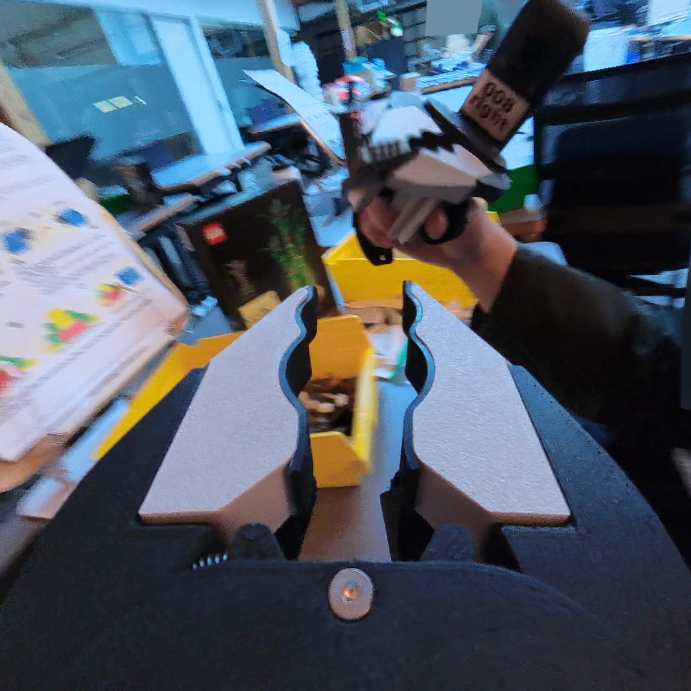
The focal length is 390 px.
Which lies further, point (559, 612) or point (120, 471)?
point (120, 471)

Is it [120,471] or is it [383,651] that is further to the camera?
[120,471]

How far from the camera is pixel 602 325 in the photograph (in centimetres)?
31.7

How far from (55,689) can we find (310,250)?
64.9 centimetres

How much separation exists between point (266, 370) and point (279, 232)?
0.558 metres

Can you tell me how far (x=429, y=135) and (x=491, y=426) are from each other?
0.620ft

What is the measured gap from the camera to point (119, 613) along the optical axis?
2.10 inches

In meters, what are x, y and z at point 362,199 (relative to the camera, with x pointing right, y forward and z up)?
(0.010, 0.220, 0.087)

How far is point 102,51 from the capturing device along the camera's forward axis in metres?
4.598

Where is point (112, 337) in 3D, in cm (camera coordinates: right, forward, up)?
(-29.4, 50.7, 1.6)

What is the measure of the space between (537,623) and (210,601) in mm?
41

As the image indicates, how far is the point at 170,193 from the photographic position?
2460mm

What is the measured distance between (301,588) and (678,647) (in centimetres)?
4.8

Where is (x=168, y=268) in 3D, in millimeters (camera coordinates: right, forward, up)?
(-1057, 2359, 490)

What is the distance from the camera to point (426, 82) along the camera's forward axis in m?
3.785

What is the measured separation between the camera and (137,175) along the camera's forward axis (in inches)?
85.18

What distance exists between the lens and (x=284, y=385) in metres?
0.091

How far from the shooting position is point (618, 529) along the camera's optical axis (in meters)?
0.061

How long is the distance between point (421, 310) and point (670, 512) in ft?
1.189

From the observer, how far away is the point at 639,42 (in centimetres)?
301.4
